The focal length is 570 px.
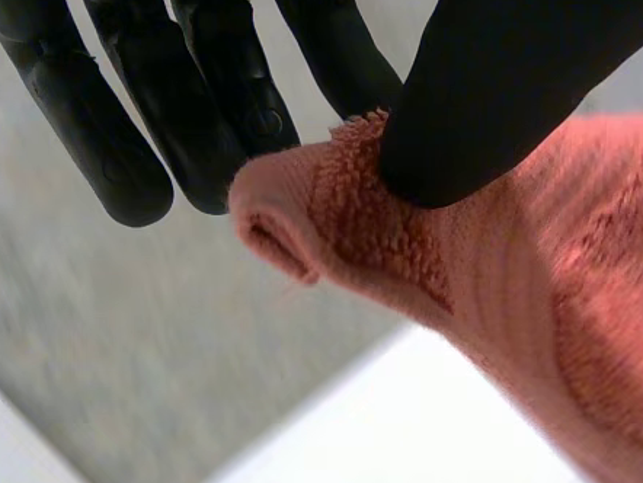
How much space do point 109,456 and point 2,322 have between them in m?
0.20

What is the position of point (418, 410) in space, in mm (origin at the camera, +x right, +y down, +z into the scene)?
(95, 169, 583)

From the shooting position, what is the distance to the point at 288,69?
0.66 metres

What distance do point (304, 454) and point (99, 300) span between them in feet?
0.94

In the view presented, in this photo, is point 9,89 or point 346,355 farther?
point 346,355

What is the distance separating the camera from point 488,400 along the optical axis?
21.33 inches

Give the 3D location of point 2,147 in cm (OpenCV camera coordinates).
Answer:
(-33.7, -9.9, 57.5)

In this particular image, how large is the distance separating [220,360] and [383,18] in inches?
17.73

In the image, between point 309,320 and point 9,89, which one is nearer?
point 9,89

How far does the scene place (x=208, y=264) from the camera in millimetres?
657

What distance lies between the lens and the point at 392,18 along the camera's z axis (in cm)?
67.3

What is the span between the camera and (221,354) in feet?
2.24

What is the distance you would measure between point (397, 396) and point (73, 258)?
15.13 inches

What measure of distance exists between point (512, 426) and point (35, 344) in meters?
0.50

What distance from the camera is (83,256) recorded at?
0.62 metres

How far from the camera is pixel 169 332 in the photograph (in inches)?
25.98

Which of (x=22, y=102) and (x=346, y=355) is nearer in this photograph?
(x=22, y=102)

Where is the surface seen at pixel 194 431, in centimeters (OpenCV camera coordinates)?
(-15.5, 23.0, 69.1)

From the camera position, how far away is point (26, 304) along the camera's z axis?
0.61 m

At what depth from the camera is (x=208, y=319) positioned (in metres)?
0.67

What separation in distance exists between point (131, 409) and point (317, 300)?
255 millimetres
